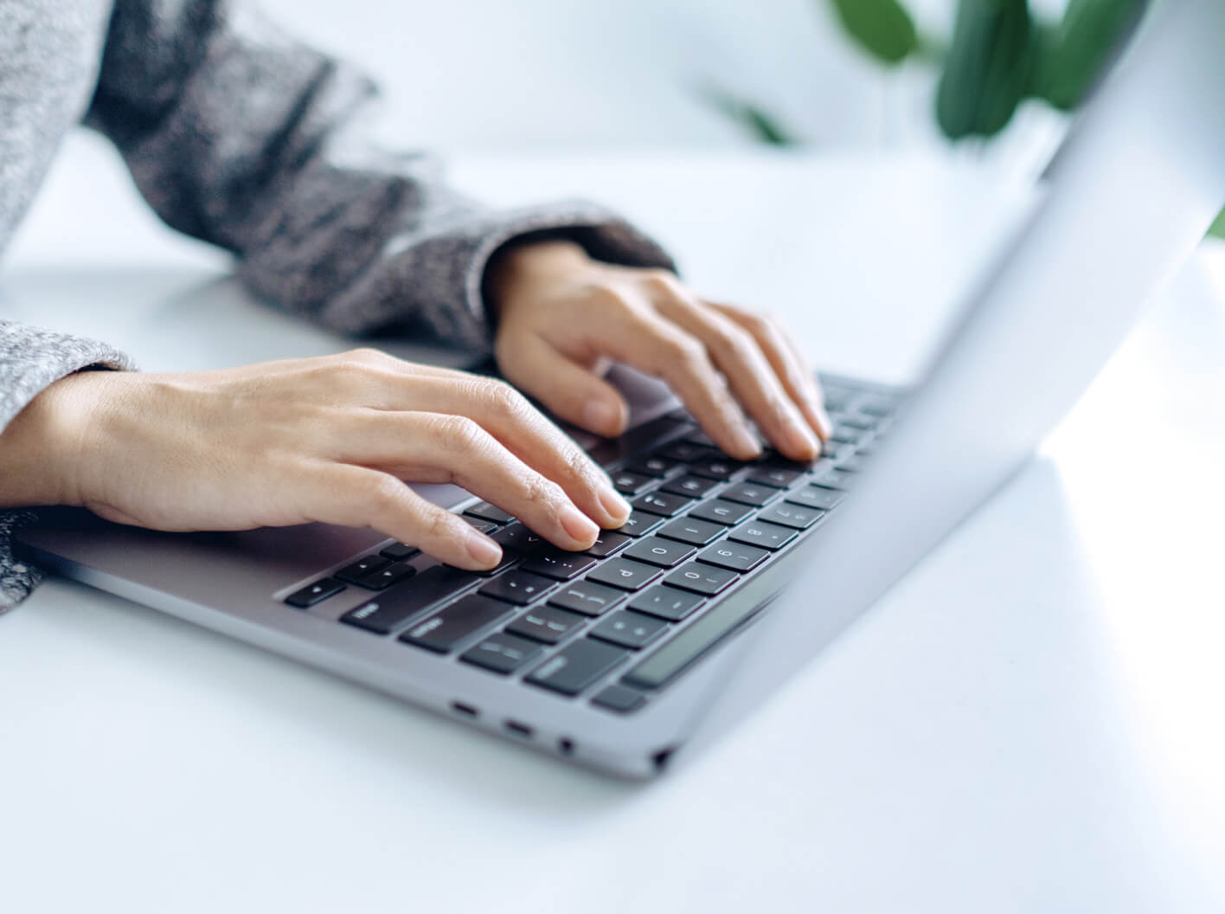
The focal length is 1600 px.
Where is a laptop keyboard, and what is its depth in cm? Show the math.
Pixel: (627, 569)
Edges: (289, 604), (897, 403)
Size in pixels = √((897 - 289)² + (604 - 403)²) = 640 px
True size ≈ 20.0 cm
Depth = focal length · true size / size in pixels = 1600 · 20.0 / 640 = 50.0 cm
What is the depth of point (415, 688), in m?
0.443
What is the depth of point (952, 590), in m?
0.532
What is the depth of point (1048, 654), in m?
0.494
